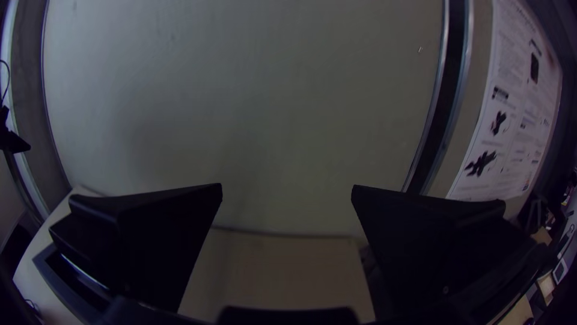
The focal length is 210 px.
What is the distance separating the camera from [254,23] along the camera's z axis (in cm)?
38.7

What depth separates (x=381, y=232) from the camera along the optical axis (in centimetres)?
7.5

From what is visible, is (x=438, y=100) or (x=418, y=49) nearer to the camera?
(x=418, y=49)

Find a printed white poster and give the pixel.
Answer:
[511, 114]

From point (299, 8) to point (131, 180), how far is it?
0.73 metres

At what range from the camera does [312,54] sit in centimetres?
41.2

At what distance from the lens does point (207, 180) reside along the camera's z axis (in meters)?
0.54

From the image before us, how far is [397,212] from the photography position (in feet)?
0.22

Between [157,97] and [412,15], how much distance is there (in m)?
0.66

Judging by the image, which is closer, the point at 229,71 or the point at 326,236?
the point at 229,71

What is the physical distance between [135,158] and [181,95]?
0.29 metres

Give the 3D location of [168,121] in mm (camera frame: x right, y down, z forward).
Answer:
(-309, -42, 473)

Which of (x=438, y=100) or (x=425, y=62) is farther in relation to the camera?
(x=438, y=100)

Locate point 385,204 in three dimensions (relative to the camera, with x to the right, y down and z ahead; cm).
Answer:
(4.0, 2.8, 7.4)

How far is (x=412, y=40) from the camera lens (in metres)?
0.39

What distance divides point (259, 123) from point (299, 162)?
138 mm

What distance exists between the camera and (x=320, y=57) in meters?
0.41

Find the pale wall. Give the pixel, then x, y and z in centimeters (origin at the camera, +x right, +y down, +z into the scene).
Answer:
(258,120), at (-6.6, -4.0, 47.0)

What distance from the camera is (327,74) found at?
1.403ft
